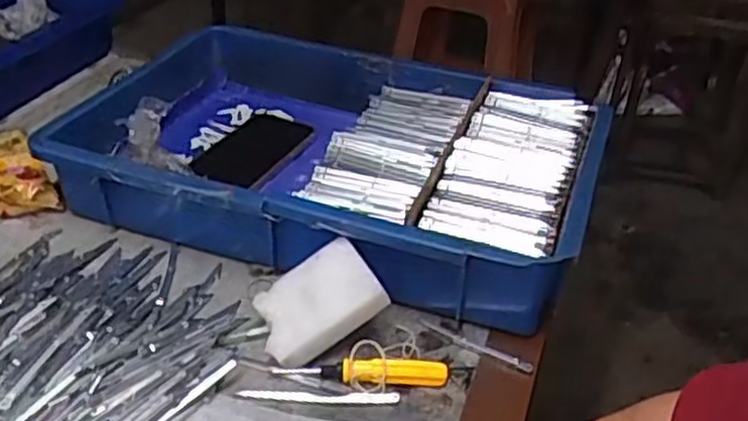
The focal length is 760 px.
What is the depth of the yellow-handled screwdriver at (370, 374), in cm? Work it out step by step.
Edge pixels: (272, 368), (449, 376)
Actual size parallel to the image plane ≈ 11.9 cm
Size in the image = √((449 − 272)² + (376 − 368)²) = 177 px
Depth = focal length × actual size ÷ size in the image = 760 × 11.9 ÷ 177 = 51.1 cm
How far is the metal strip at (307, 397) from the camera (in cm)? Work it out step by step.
Edge pixels: (236, 396), (400, 398)
Actual size parallel to the image plane ≈ 10.7 cm
Size in the image = √((400 − 236)² + (398 − 396)²) = 164 px
Depth = focal length × actual size ÷ size in the image = 760 × 10.7 ÷ 164 = 49.6 cm
